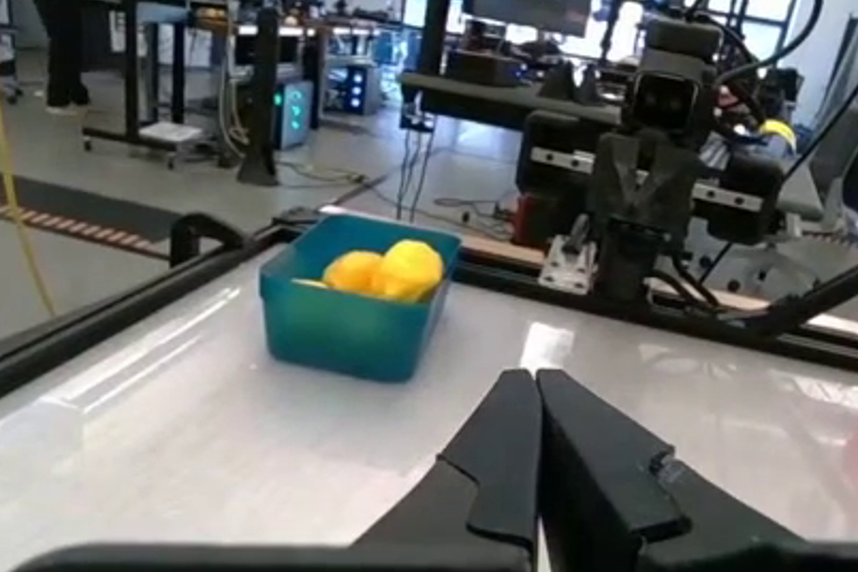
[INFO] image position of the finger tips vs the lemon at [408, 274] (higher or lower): lower
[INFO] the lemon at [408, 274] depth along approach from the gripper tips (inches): 15.3
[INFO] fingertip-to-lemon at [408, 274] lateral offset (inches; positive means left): +2.2
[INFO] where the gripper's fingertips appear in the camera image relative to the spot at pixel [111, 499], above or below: above
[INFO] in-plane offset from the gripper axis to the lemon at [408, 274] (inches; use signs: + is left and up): (+2.2, -4.2)
